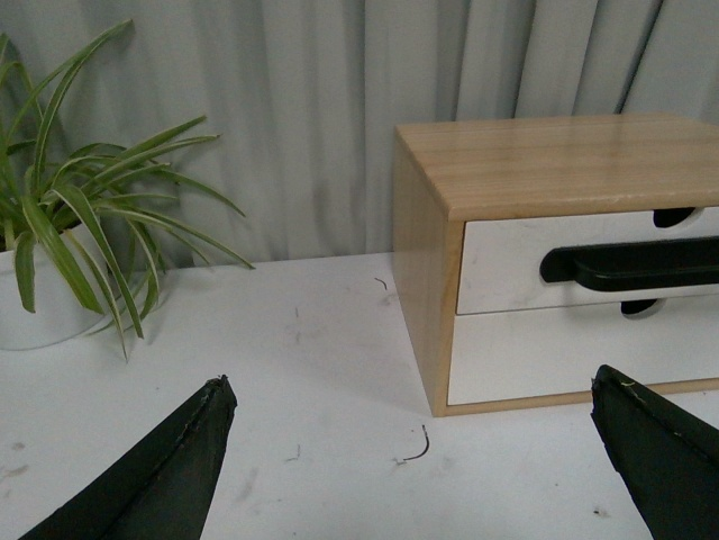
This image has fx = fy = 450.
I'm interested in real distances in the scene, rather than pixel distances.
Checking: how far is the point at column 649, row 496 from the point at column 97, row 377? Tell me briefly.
I'd say 513 millimetres.
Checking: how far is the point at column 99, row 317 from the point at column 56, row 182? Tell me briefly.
I'd say 166 millimetres.
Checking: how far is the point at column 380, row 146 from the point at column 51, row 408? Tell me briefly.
I'd say 466 millimetres.
